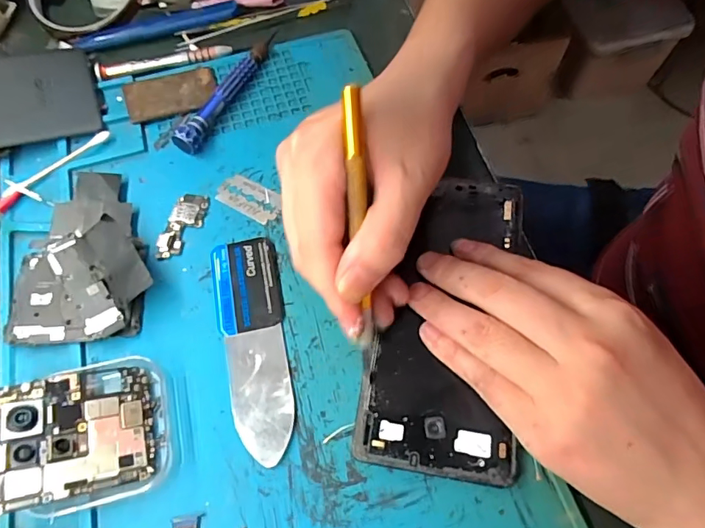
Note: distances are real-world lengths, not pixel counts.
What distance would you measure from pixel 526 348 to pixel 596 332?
0.027m

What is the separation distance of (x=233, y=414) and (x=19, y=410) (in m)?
0.092

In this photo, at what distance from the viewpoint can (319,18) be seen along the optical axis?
365mm

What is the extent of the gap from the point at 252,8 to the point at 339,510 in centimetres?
34.6

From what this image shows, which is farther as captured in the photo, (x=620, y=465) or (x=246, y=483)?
(x=246, y=483)

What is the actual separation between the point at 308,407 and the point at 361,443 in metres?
0.032

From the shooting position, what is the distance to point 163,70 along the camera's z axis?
33.9cm

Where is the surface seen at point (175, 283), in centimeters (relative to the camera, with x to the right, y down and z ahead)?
(-9.9, 1.1, 26.9)

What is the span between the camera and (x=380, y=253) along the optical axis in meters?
0.203

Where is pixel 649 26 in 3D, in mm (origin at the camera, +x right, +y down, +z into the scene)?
(690, -553, 1117)

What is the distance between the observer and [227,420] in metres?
0.236

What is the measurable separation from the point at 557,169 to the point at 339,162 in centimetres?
131.7

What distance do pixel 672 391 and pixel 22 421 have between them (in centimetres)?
27.1

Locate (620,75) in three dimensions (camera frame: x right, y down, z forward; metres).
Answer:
(0.694, -0.490, 1.248)

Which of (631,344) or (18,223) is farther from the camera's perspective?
(18,223)

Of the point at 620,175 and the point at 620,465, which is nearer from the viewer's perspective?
the point at 620,465

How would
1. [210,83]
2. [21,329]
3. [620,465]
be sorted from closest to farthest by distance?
1. [620,465]
2. [21,329]
3. [210,83]

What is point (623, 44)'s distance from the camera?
1.147 m

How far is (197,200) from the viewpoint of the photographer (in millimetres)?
291

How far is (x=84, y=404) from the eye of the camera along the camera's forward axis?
0.225m

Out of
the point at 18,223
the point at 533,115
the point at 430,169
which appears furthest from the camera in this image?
the point at 533,115

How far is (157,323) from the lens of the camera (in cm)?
25.8

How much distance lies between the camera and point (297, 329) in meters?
0.256
